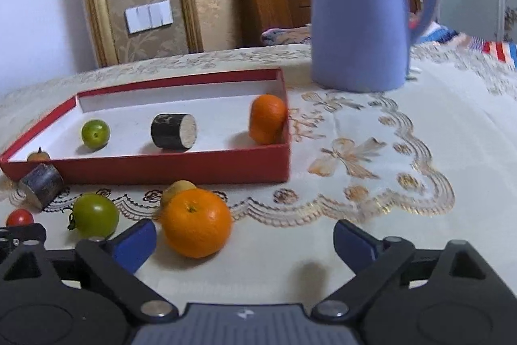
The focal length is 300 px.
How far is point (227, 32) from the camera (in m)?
1.254
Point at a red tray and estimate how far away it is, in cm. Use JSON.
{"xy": [223, 154], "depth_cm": 22.3}
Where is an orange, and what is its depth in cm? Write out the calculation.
Pixel: (196, 220)
Opposite edges: (185, 190), (209, 255)
Size in the image = √((209 − 185)² + (255 − 190)²) = 69 px
Physical size ≈ 4.2 cm
Depth = focal length × physical size / size in the image = 300 × 4.2 / 69 = 18.3 cm
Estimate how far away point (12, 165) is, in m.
0.254
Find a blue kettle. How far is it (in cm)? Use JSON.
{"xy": [363, 34], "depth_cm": 35.1}
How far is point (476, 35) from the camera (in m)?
2.407
